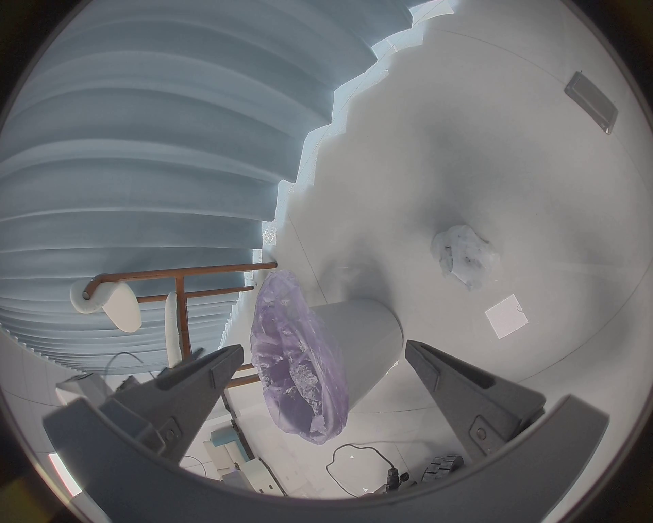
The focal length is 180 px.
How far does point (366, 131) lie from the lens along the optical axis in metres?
0.38

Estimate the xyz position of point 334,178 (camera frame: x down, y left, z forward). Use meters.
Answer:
(-0.238, -0.024, 0.477)

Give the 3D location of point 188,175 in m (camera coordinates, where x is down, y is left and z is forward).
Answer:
(-0.269, 0.429, 0.429)

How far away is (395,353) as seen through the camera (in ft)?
1.02

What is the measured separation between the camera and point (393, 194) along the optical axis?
34.9cm

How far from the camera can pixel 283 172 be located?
1.728 ft

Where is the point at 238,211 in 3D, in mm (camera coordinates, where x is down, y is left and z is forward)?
(-179, 313, 578)

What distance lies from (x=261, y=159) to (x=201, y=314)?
1194 millimetres

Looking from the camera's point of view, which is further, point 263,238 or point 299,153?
point 263,238

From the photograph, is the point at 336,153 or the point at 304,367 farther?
the point at 336,153

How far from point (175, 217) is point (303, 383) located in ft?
2.28

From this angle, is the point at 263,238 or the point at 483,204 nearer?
the point at 483,204

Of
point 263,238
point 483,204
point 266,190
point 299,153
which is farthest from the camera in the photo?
point 263,238

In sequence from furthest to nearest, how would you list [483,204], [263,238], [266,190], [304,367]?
[263,238]
[266,190]
[483,204]
[304,367]

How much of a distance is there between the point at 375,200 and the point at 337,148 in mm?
220

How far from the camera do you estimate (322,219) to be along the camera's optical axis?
0.52 meters

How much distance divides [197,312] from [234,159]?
113.2cm

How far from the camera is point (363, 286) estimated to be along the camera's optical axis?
419mm

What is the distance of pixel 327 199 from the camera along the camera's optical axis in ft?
1.64

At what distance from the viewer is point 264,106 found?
14.52 inches

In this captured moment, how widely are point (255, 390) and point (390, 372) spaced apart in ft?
4.15

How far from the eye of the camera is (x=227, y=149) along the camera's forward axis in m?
0.39

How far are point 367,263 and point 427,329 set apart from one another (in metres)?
0.19
